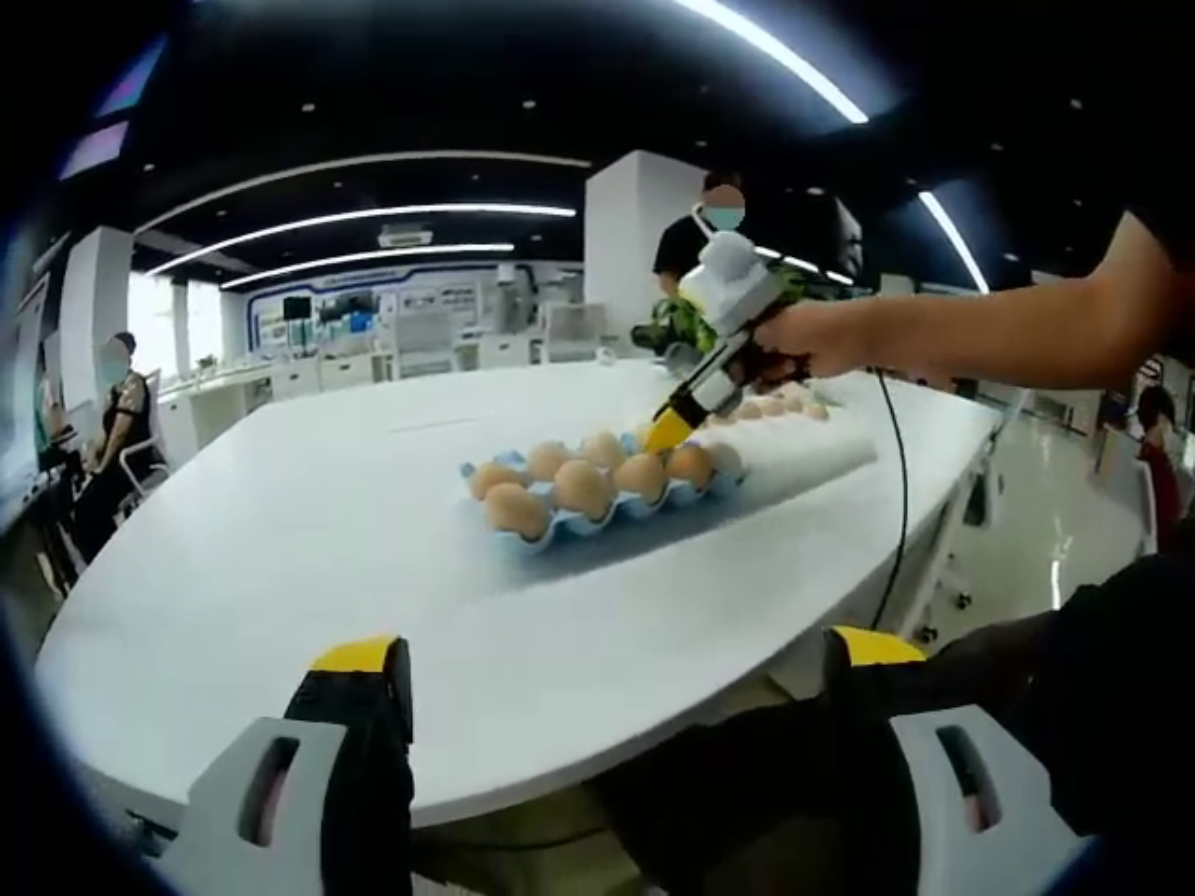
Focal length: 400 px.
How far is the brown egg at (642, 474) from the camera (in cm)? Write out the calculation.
True size ≈ 3.8 cm
Opposite edges: (620, 465), (665, 484)
Size in pixels = √((665 - 620)² + (484 - 465)²) = 49 px
Distance = focal length × true size / size in pixels = 400 × 3.8 / 49 = 31.0 cm
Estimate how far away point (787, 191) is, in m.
3.611
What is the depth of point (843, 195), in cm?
334.6
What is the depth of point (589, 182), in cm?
361.7
